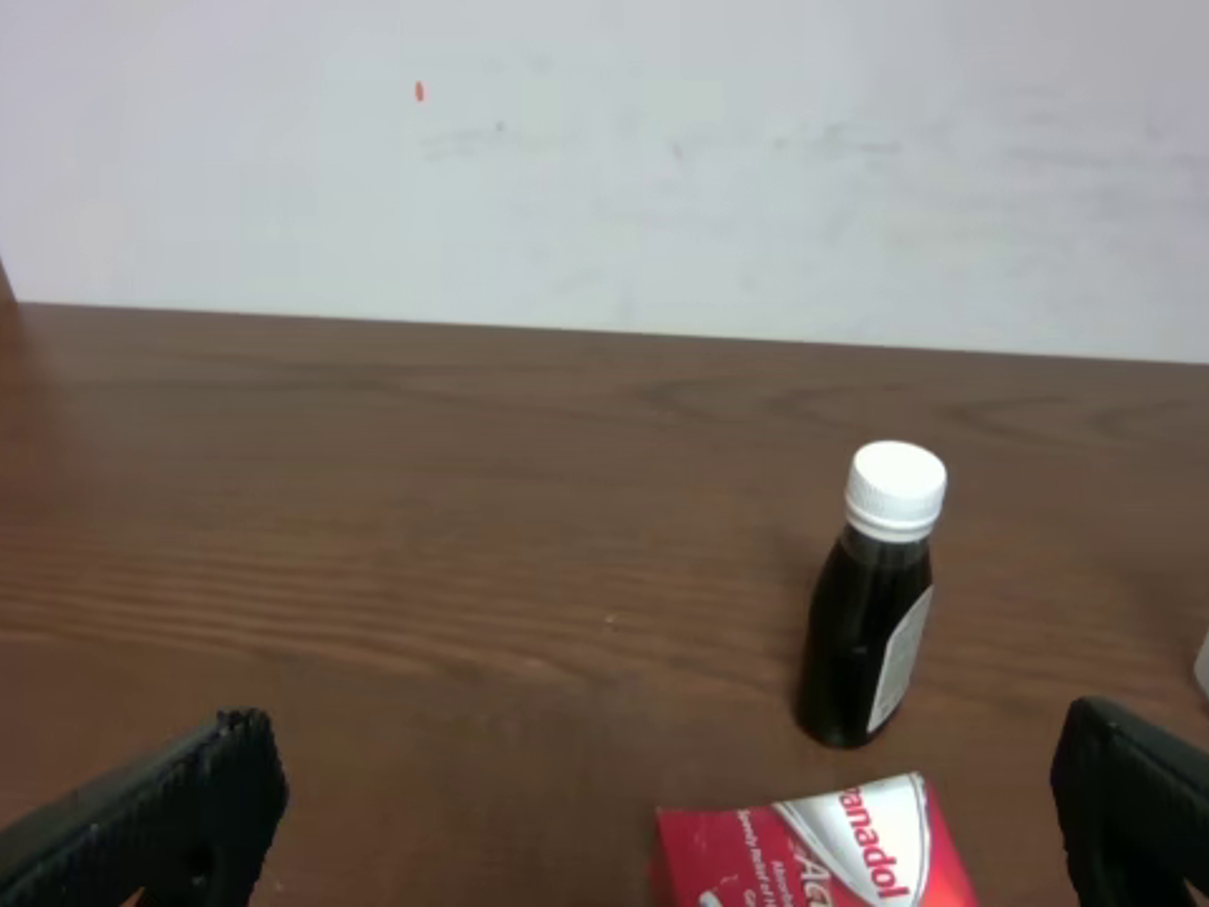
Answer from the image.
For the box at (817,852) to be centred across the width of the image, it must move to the left.
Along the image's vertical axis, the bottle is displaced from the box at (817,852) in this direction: up.
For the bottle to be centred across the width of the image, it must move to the left.
